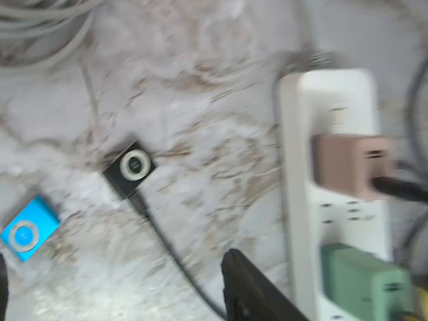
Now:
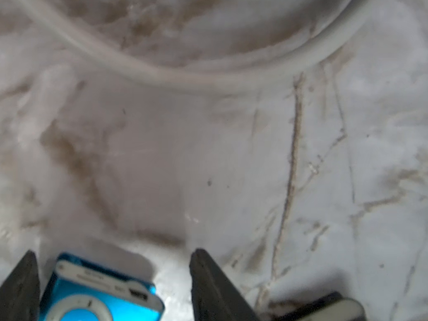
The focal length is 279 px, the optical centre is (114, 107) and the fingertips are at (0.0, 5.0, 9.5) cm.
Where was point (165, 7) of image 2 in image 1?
[16, 47]
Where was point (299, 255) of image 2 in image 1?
[109, 129]
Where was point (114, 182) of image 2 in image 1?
[16, 122]
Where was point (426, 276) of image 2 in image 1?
[172, 122]
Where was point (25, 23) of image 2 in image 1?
out of view
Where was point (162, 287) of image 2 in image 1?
[53, 163]
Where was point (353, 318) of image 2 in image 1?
[133, 143]
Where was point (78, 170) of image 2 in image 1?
out of view
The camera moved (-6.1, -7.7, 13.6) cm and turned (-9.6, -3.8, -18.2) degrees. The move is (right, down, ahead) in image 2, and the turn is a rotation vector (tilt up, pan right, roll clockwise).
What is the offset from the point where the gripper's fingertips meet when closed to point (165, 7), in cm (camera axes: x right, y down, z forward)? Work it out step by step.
In image 1: (16, 47)
Lens distortion: small
Corrected for the turn = (16, 47) rotated by (9.6, 3.8, 18.2) degrees = (63, -28)
Parallax in x = 63 - 165 = -102 px
Pixels from centre = 63 - 114 = -51 px
Depth = (focal length × move right - pixels from centre × move ahead) / parallax = (279 × (-6.1) - (-51) × 13.6) / (-102) = (-1701.9 - (-693.6)) / (-102) = -1008.3 / (-102) = 9.9 cm
Right of the camera ≈ 1.8 cm
Down from the camera ≈ -3.3 cm
From the fingertips = (right, down, depth) - fingertips = (1.8, -3.3, 9.9) - (0.0, 5.0, 9.5) = (1.8, -8.3, 0.4) cm
Would closing now pinch that exact spot? no
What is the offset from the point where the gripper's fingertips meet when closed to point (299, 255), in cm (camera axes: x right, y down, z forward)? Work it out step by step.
In image 1: (109, 129)
Lens distortion: small
Corrected for the turn = (109, 129) rotated by (9.6, 3.8, 18.2) degrees = (128, 83)
Parallax in y = 83 - 255 = -172 px
Pixels from centre = 83 - 107 = -24 px
Depth = (focal length × move down - pixels from centre × move ahead) / parallax = (279 × (-7.7) - (-24) × 13.6) / (-172) = (-2148.3 - (-326.4)) / (-172) = -1821.9 / (-172) = 10.6 cm
Right of the camera ≈ 7.1 cm
Down from the camera ≈ 5.3 cm
From the fingertips = (right, down, depth) - fingertips = (7.1, 5.3, 10.6) - (0.0, 5.0, 9.5) = (7.1, 0.3, 1.1) cm
Would closing now pinch that exact spot? no
